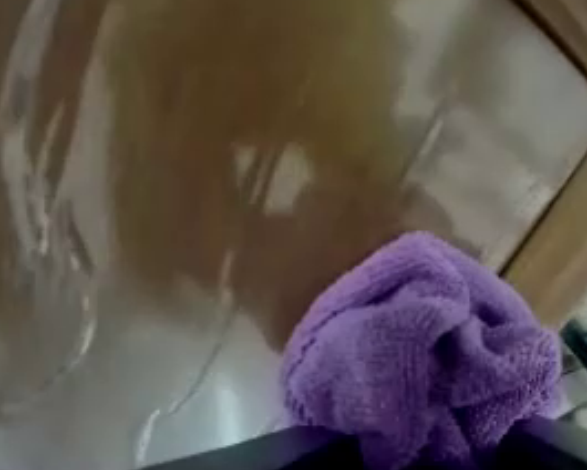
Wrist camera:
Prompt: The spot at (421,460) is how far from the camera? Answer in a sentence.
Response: The camera is separated from the spot at (421,460) by 7 cm.

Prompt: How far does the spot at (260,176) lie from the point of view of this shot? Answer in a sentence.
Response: From the viewpoint of this photo, the spot at (260,176) is 6 cm away.

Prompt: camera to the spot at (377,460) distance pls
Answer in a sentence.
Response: The camera is separated from the spot at (377,460) by 7 cm.

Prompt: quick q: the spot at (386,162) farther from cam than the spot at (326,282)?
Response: no

